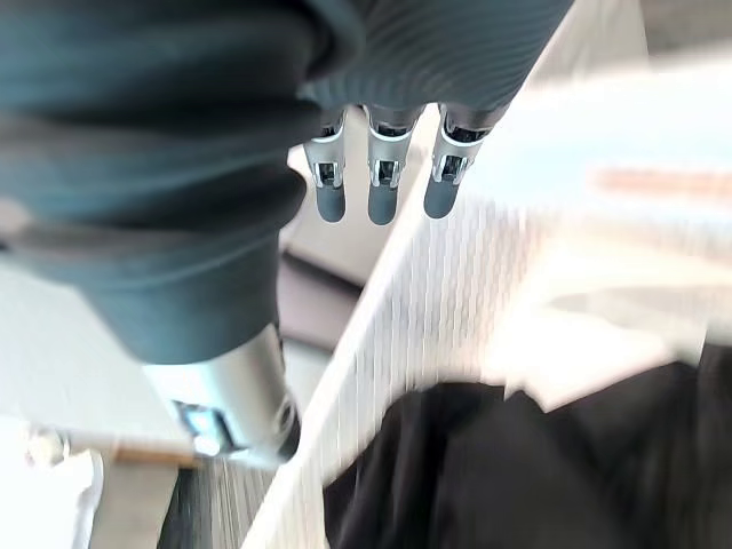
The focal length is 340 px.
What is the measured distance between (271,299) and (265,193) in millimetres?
23

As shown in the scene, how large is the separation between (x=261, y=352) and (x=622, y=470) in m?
0.215

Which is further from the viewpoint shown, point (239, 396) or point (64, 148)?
point (239, 396)

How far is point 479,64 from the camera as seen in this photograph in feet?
0.227

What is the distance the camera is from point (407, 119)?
0.118m

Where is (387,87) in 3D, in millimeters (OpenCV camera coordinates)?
(6, -41, 71)

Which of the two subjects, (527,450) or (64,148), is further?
(527,450)

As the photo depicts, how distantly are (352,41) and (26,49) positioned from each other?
4.2 cm

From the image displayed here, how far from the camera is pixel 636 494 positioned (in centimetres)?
17.6

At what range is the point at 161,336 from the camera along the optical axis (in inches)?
2.43

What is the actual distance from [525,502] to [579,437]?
5.1cm

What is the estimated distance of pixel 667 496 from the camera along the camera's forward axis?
17.0 cm

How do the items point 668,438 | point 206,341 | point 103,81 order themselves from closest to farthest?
1. point 103,81
2. point 206,341
3. point 668,438

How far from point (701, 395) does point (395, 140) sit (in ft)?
0.698

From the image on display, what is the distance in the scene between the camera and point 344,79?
0.066 metres

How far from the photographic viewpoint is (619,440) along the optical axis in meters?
0.191

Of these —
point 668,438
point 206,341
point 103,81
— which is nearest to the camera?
point 103,81

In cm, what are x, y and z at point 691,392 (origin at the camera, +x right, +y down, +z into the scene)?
(18.5, 5.8, 18.8)

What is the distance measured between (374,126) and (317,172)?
0.107 feet

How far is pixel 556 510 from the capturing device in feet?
0.581

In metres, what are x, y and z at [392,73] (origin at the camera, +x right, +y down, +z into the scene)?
(0.007, -0.042, 0.067)

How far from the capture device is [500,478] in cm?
19.5
